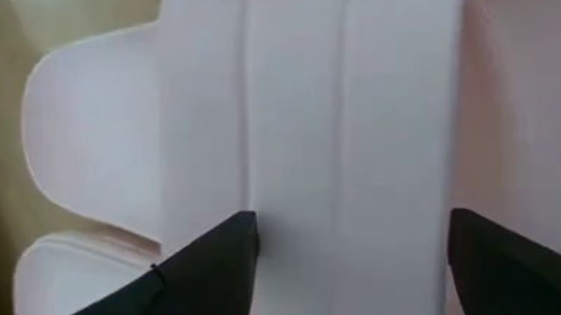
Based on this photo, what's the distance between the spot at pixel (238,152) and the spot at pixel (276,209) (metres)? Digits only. 0.016
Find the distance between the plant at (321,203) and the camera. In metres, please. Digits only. Plant not visible.
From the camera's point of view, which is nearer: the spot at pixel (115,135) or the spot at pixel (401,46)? spot at pixel (401,46)
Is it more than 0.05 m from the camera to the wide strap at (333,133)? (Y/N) Y.
